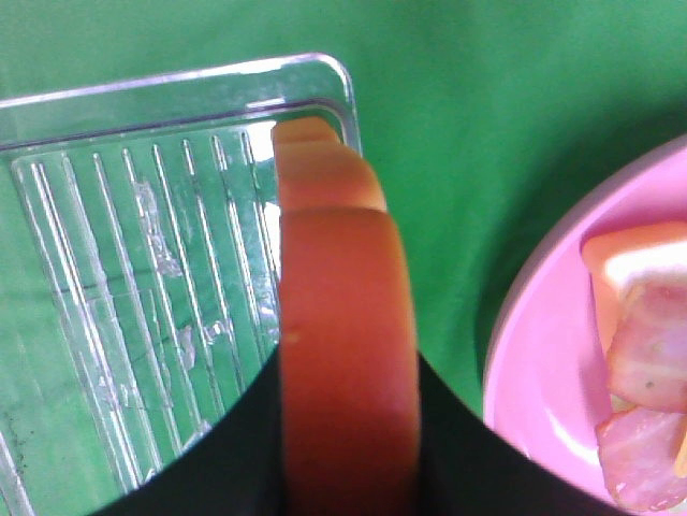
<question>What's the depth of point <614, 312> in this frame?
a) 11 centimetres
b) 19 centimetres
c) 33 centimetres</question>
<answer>b) 19 centimetres</answer>
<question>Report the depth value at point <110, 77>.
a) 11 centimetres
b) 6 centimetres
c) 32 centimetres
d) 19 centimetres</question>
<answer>d) 19 centimetres</answer>
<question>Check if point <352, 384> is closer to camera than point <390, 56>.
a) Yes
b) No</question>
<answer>a) Yes</answer>
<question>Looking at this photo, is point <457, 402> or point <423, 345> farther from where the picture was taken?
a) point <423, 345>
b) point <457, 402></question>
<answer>a) point <423, 345></answer>
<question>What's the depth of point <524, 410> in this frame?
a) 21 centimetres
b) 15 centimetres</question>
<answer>a) 21 centimetres</answer>
